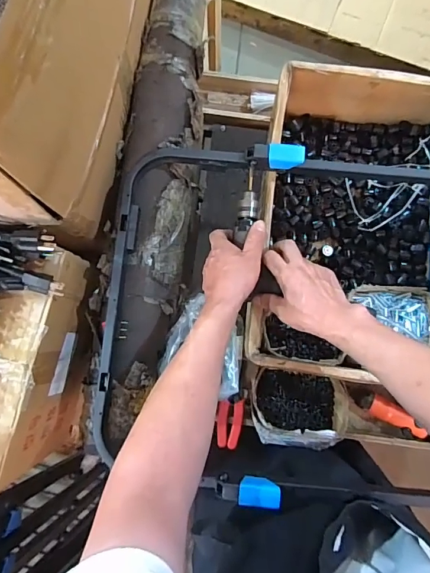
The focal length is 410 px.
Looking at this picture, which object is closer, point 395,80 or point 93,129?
point 93,129

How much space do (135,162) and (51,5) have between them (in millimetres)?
277

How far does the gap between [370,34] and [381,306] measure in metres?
1.317

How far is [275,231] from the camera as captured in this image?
81.7 centimetres

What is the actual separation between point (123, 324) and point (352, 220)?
50.2cm

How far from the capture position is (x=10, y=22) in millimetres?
332

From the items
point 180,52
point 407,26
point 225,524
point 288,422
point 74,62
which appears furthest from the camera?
point 407,26

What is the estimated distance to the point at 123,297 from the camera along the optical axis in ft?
2.104

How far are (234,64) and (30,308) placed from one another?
4.836ft

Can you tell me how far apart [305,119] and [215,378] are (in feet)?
1.879

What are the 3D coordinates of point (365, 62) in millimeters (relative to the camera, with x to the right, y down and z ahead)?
(602, -898, 1588)

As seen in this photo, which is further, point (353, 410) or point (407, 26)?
point (407, 26)

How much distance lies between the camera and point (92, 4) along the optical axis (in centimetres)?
46.6

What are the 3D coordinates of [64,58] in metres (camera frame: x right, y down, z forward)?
(-0.161, -0.243, 0.429)

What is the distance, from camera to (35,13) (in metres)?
0.362

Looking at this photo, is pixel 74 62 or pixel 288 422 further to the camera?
pixel 288 422

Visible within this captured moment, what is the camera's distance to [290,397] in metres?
0.798

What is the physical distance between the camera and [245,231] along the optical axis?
0.618 metres

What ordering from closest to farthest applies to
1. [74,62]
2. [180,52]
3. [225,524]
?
[74,62] < [225,524] < [180,52]

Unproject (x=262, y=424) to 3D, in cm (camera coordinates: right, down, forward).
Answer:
(8.6, 25.0, 75.4)

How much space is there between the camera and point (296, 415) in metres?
0.792

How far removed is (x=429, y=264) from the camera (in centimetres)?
78.2

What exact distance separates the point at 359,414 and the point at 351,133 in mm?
580
